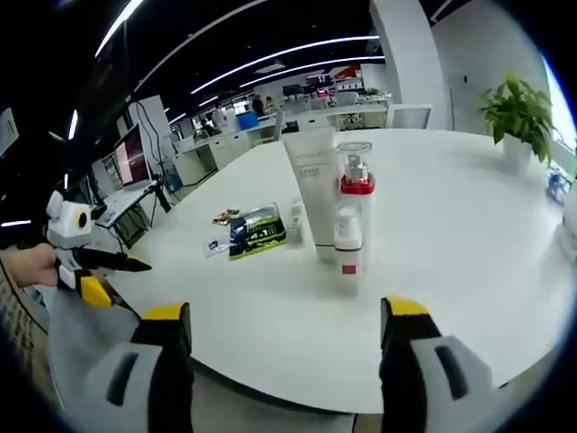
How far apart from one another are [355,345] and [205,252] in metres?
0.33

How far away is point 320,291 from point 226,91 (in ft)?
19.90

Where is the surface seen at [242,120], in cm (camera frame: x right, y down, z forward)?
(-71.2, -151.6, 271.8)

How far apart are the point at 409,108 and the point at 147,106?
4836 mm

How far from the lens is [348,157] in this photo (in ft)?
0.62

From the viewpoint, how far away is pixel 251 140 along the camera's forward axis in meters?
2.65

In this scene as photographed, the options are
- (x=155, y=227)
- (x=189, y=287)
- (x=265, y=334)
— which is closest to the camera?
(x=265, y=334)

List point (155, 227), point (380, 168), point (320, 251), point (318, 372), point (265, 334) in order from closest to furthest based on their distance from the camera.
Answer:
point (318, 372) → point (265, 334) → point (320, 251) → point (380, 168) → point (155, 227)

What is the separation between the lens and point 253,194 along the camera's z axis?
562mm

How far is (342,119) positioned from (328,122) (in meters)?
2.39

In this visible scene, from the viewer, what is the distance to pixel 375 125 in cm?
385.8

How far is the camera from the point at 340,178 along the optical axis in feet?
0.69

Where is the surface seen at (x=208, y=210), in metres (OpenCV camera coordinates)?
(-0.243, -0.018, 0.557)

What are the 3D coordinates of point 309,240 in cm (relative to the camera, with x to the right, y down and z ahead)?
(3.6, 4.3, 33.5)

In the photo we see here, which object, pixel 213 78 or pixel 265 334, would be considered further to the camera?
pixel 213 78

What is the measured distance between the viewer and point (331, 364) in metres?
0.16

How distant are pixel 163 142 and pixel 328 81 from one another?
13.663 feet

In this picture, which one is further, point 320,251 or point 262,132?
point 262,132

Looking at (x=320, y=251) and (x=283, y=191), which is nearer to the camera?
(x=320, y=251)

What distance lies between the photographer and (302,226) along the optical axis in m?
0.37

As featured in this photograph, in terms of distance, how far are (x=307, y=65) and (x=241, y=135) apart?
378.9cm

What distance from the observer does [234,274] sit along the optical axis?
0.31 m

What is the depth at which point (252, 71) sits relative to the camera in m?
4.20
